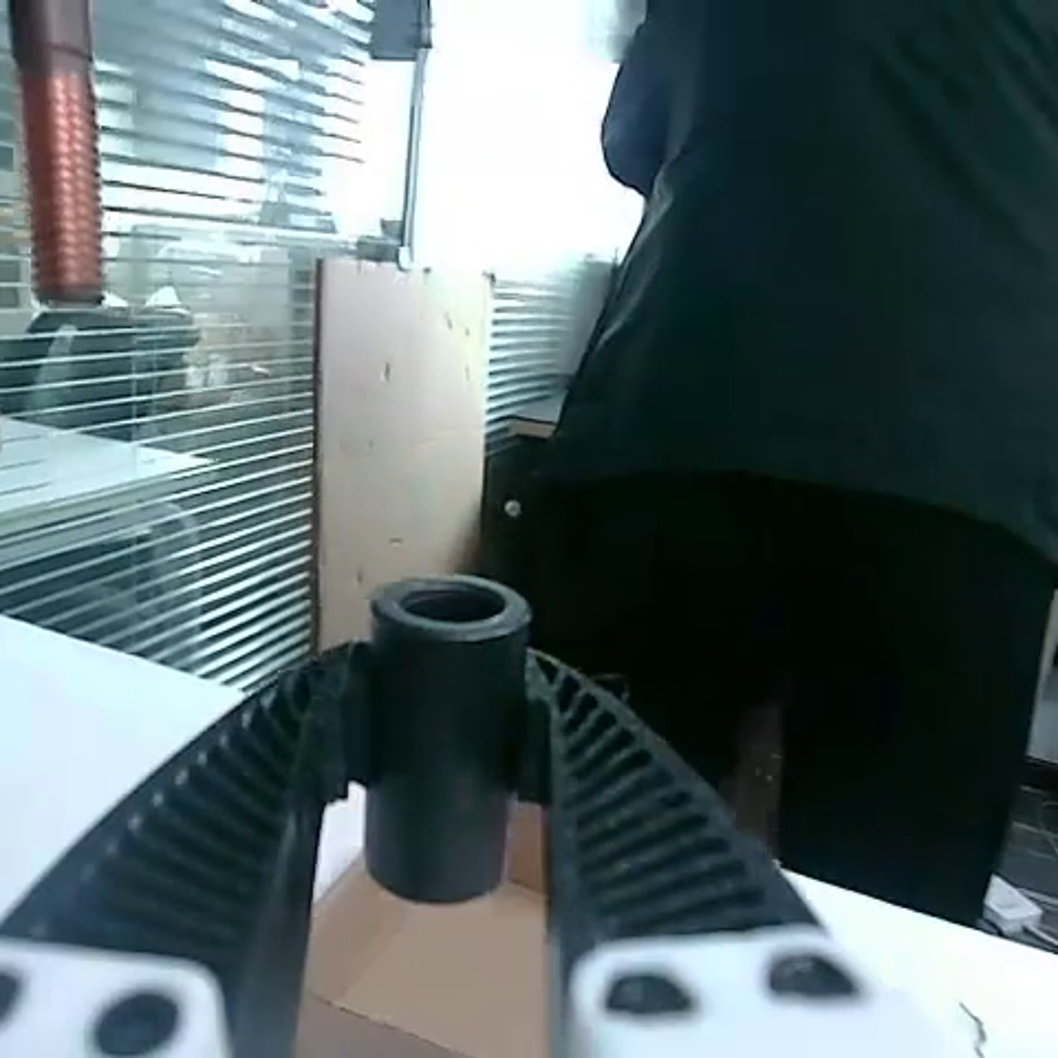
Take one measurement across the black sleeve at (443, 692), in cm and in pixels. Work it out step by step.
Real span ≈ 4.6 cm
Opposite edges: (440, 903), (445, 579)
Span in the image = sqrt((445 - 440)^2 + (903 - 579)^2) = 324 px
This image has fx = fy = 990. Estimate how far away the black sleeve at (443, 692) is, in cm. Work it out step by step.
Distance = focal length * real span / span in the image = 990 * 4.6 / 324 = 14.1 cm
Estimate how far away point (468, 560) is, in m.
1.540
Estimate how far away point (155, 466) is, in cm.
102.1
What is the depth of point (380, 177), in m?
1.266
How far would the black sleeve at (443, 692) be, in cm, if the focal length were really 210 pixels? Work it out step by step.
Distance = focal length * real span / span in the image = 210 * 4.6 / 324 = 3.0 cm
